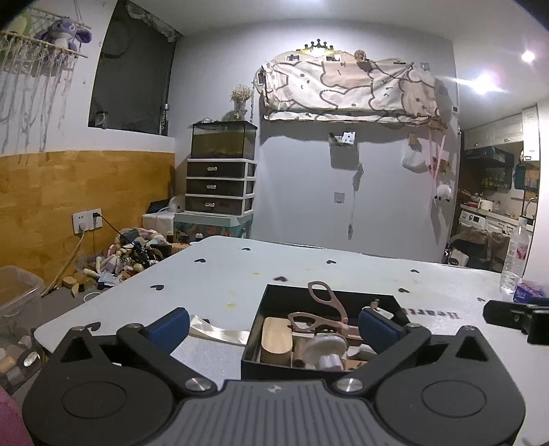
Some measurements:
dist point x=152, y=155 to the wooden block near x=274, y=339 ... 132.4 cm
the black box near x=329, y=296 to the white round knob near x=324, y=347 dist ... 11.6 cm
the shiny flat strip near x=219, y=331 z-depth ... 35.0 cm
farther-by point x=229, y=225 vs the black box near x=329, y=296 ... 80.5 cm
deeper object, the white round knob near x=324, y=347 vs point x=123, y=214 ... Point x=123, y=214
spatial distance point x=278, y=55 to the shiny flat strip near x=219, y=331 ... 145.1 cm
distant one of the wooden block near x=274, y=339, point x=198, y=78 ... Point x=198, y=78
